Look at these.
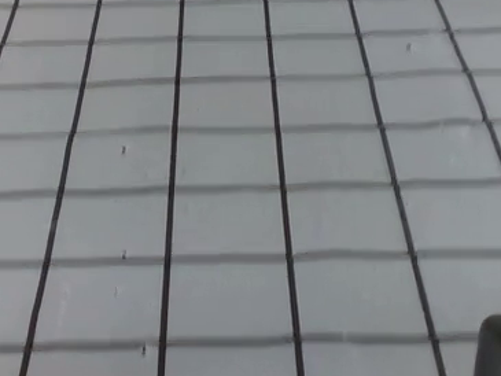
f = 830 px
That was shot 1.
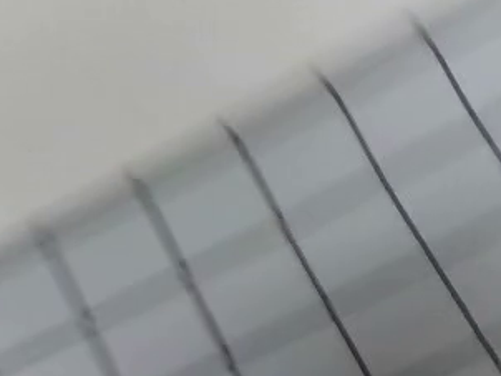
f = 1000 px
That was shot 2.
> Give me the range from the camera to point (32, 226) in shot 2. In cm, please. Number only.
42.9
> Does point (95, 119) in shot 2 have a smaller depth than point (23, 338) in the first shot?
no
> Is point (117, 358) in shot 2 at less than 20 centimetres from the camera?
no
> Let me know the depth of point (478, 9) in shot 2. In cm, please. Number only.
46.7
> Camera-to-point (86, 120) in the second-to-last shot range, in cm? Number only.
38.9
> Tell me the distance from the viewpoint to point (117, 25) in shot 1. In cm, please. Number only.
45.0
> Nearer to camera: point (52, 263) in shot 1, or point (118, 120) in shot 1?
point (52, 263) in shot 1
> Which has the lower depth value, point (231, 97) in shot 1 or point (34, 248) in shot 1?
point (34, 248) in shot 1
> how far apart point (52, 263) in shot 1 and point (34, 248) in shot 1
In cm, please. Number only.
1.1
